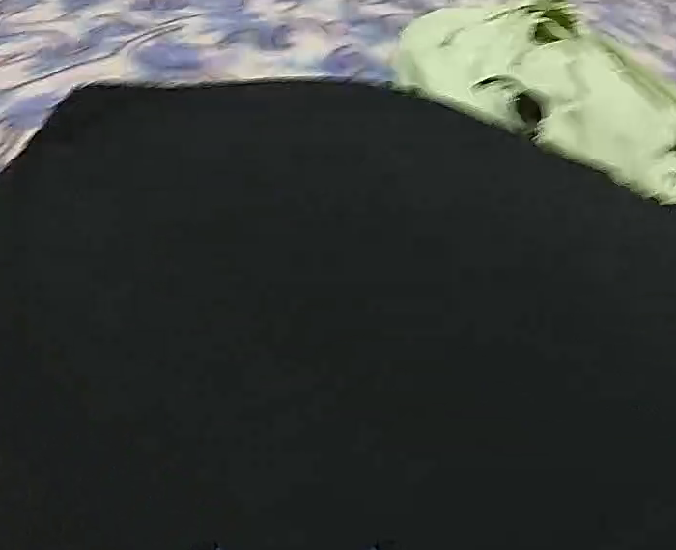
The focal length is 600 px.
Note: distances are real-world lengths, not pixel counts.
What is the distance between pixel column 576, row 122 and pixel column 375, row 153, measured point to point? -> 14.9 centimetres
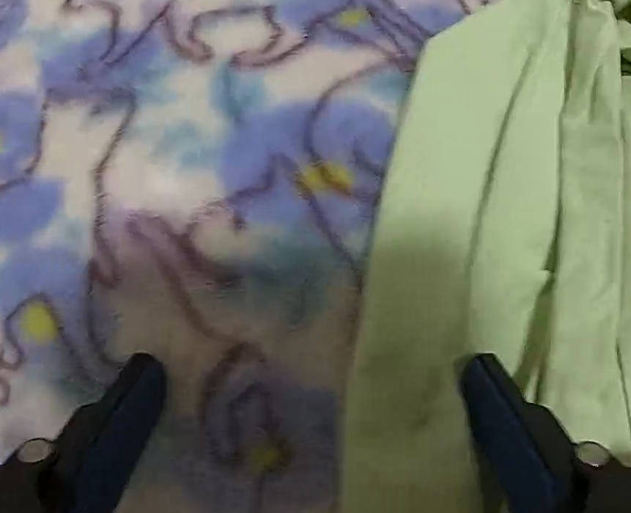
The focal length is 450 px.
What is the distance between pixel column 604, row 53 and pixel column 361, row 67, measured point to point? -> 8.5 centimetres
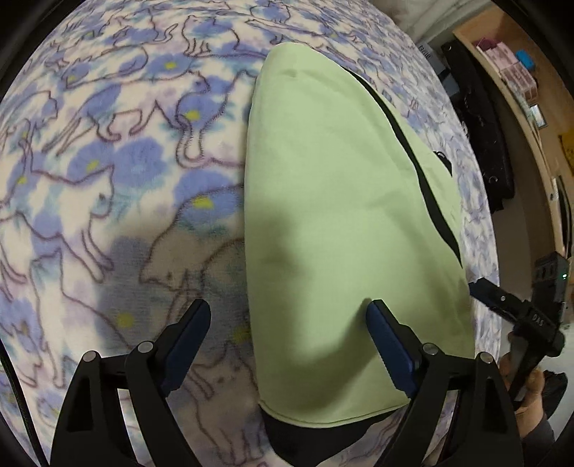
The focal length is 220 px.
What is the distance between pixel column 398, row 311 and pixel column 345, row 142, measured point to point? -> 12.1 centimetres
